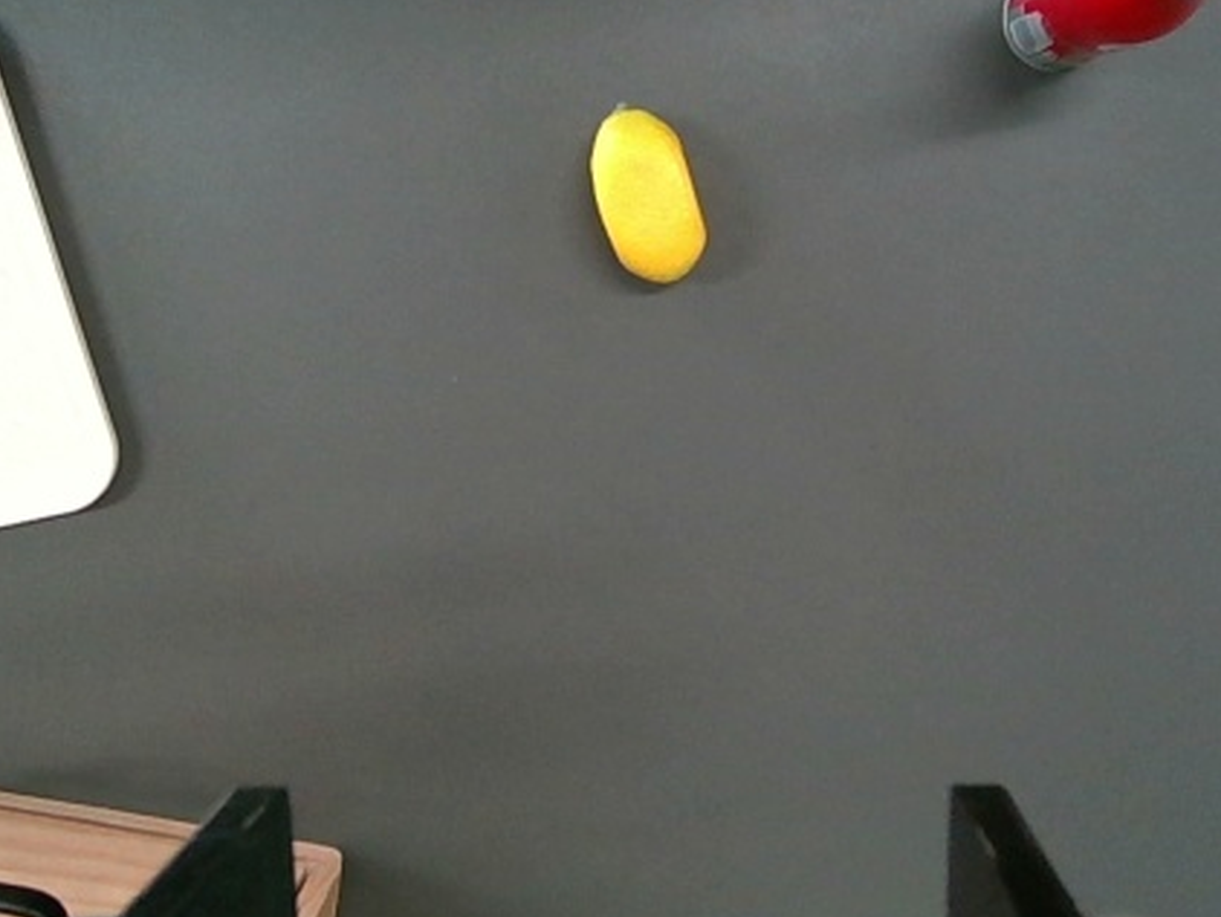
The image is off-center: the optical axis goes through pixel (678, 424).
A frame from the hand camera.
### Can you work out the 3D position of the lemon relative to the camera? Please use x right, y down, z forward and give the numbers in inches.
(-0.5, -3.9, 20.7)

